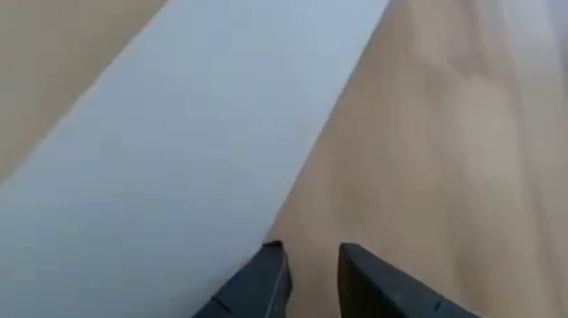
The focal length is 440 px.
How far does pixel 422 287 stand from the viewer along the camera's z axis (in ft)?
0.259

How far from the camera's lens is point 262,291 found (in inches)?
2.96

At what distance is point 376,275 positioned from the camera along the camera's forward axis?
0.275 ft

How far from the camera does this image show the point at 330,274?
113 millimetres

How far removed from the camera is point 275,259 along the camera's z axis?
0.093m
